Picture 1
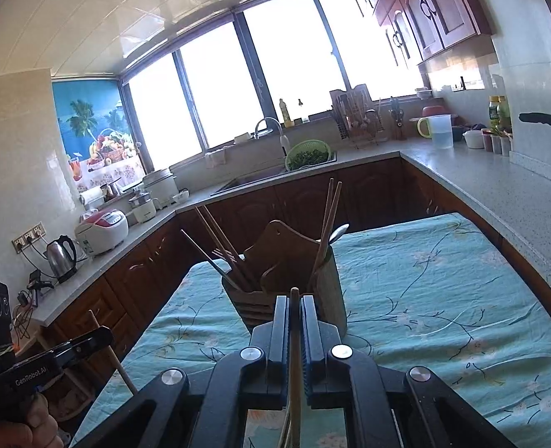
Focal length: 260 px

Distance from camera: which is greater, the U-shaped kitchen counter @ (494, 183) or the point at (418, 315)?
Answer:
U-shaped kitchen counter @ (494, 183)
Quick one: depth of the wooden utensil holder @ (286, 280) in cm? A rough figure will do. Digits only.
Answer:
32
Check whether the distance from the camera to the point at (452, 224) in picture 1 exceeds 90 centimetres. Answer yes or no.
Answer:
no
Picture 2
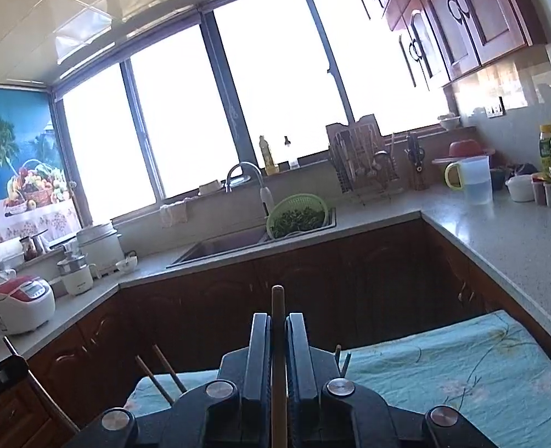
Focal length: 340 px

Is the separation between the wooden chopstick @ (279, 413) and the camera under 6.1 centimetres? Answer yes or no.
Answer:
no
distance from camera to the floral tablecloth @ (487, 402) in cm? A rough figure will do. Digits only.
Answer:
33
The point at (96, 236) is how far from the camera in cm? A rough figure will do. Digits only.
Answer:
171
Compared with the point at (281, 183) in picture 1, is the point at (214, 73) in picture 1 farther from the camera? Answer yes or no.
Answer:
yes
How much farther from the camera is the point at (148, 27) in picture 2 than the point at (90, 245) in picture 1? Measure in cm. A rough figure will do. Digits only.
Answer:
77
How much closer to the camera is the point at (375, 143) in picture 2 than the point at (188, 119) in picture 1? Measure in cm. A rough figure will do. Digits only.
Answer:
34
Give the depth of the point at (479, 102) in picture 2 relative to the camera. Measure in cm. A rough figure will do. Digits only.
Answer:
149
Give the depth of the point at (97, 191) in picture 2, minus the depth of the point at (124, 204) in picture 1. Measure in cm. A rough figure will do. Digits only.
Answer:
58
